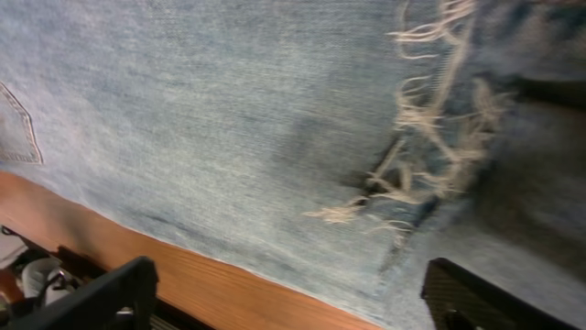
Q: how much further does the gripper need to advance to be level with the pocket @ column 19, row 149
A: around 23 centimeters
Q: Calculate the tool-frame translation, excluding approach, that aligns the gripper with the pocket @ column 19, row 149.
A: left: 30 centimeters / down: 5 centimeters
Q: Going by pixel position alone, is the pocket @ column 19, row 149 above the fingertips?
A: yes
